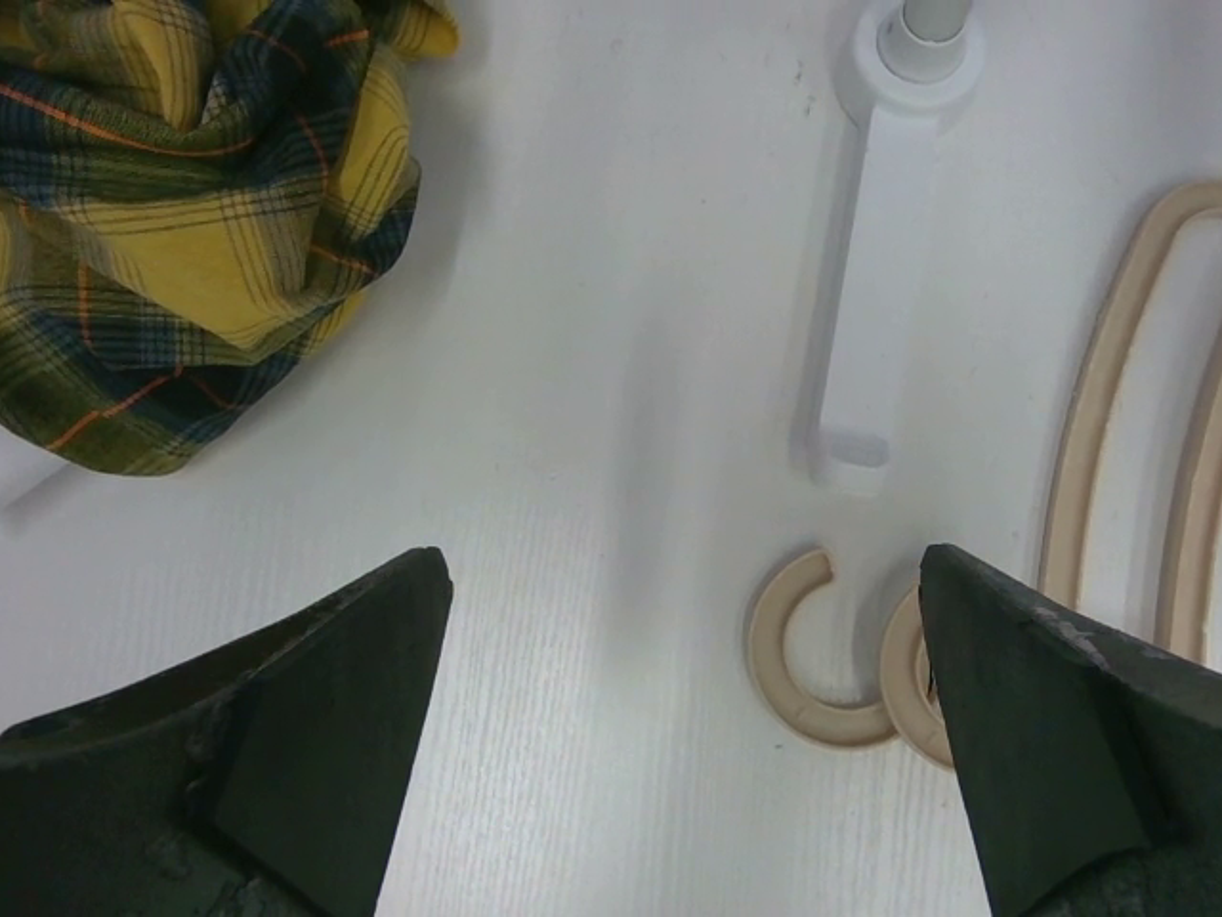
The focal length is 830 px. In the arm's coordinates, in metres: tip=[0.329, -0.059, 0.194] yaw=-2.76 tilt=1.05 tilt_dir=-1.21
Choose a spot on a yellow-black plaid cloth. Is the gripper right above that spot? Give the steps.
Yellow-black plaid cloth: at (142, 167)
Going straight down, the gripper lands at: (674, 585)
Offset right in the image ≈ -0.155 m
Offset up in the image ≈ 0.119 m
Image right, in the arm's axes = (cos(yaw), sin(yaw)) = (cos(-2.76), sin(-2.76)) = (-0.928, -0.372)
Image up, in the arm's axes = (-sin(yaw), cos(yaw)) = (0.372, -0.928)
Move = offset right × image right + offset up × image up = -0.155 × (-0.928, -0.372) + 0.119 × (0.372, -0.928) = (0.188, -0.053) m
Target = tip + move = (0.329, -0.059) + (0.188, -0.053) = (0.517, -0.112) m
Distance to move = √(0.188² + (-0.053)²) = 0.195 m
Lined up (within 0.02 m)? 0.195 ≥ 0.02, so no
